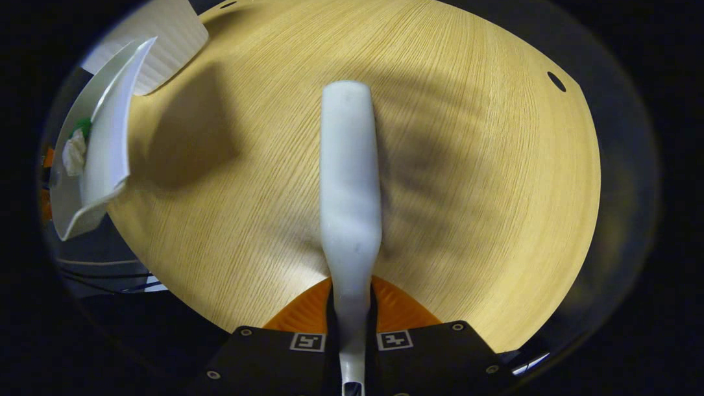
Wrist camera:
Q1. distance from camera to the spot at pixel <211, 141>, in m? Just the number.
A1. 0.152

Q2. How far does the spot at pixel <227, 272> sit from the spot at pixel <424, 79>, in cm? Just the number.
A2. 25.4

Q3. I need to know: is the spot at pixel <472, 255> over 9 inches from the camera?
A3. no

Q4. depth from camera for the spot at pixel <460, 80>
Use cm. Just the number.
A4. 15.3

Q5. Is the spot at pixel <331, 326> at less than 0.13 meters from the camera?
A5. yes

